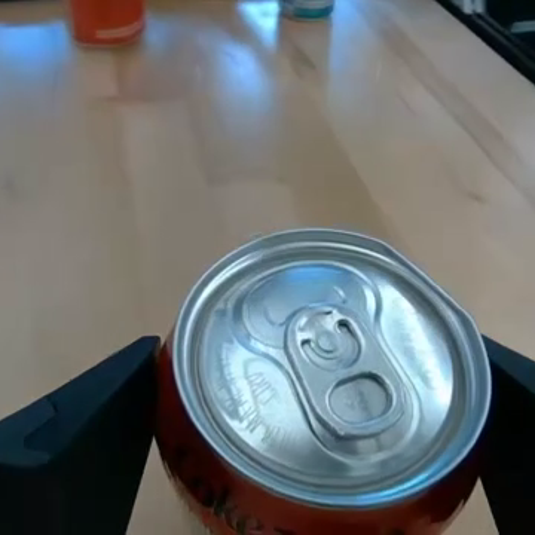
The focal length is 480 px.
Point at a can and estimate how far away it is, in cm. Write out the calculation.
Position in the image: (107, 21)
Edge pixels: (70, 23), (143, 23)
Size in pixels = 143 - 70 = 73 px
True size: about 5.9 cm
Depth = focal length * true size / size in pixels = 480 * 5.9 / 73 = 38.8 cm
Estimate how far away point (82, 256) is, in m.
0.26
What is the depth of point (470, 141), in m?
0.33
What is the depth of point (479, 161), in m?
0.32
